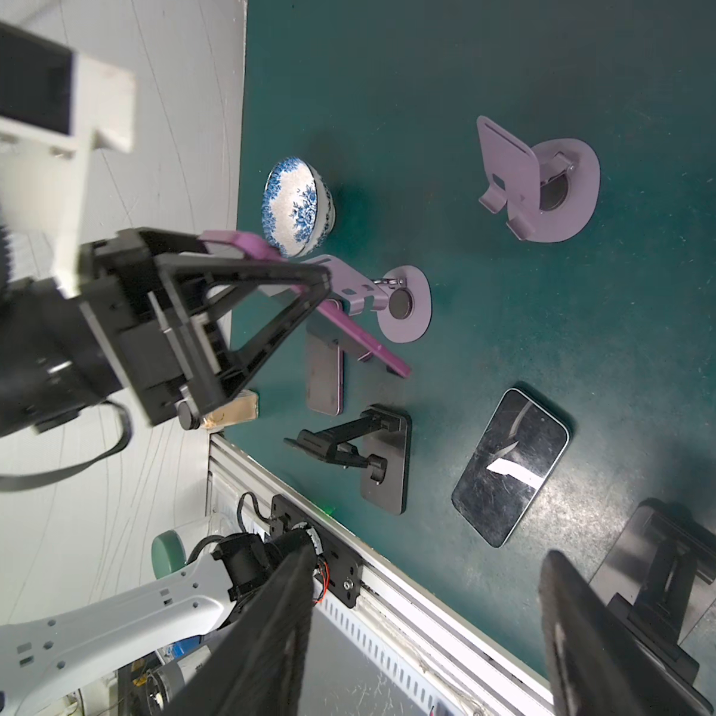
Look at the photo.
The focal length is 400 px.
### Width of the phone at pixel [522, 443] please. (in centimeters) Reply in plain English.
Probably around 7.0 cm.

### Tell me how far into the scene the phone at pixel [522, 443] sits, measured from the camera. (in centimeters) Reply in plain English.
38.0 cm, roughly.

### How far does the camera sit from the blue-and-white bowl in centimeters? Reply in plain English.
51.2 cm, roughly.

